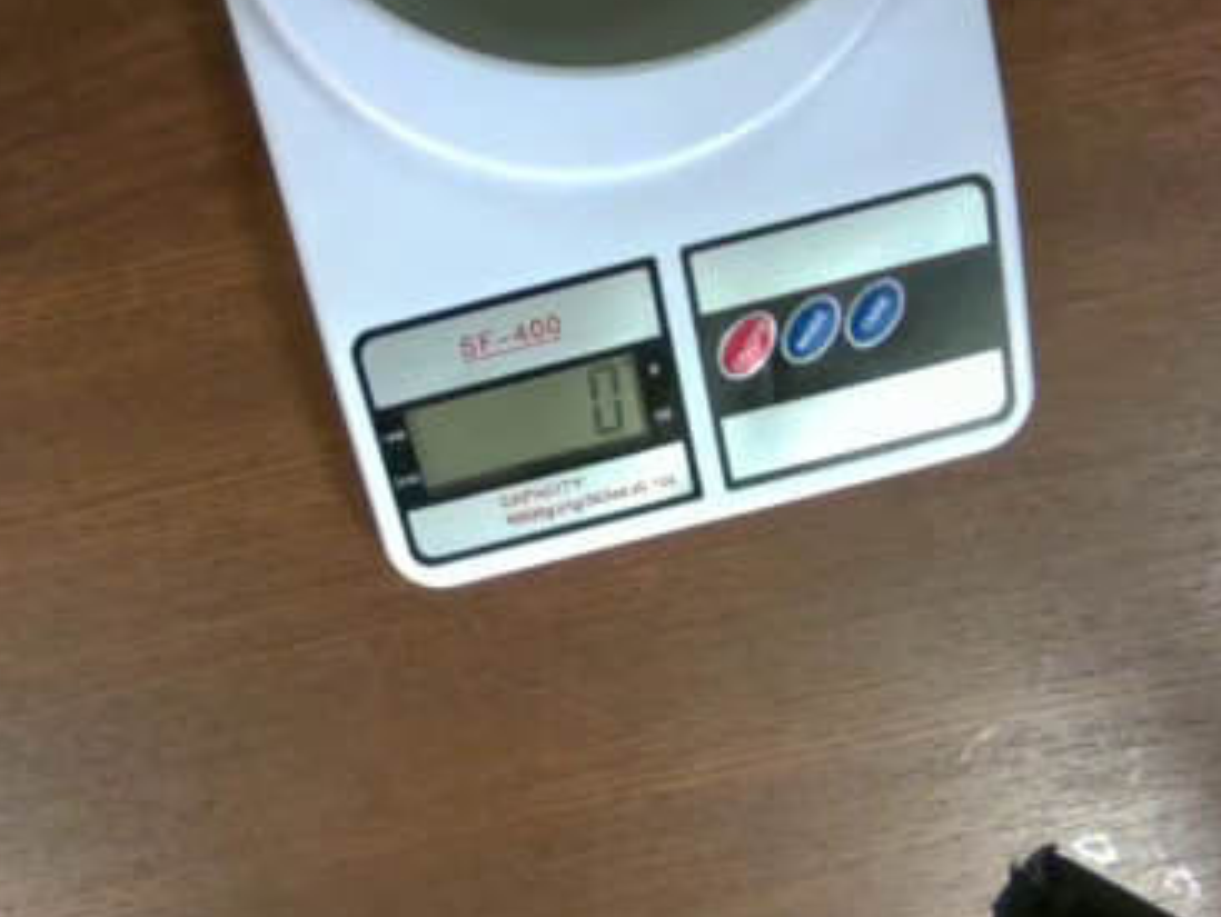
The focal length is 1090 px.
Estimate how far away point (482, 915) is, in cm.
28.5
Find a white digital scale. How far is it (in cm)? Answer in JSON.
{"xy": [635, 125], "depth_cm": 21.6}
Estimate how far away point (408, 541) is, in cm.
24.9
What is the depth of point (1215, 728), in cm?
28.0
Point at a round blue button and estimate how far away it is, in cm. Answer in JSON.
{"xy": [882, 301], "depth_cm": 23.8}
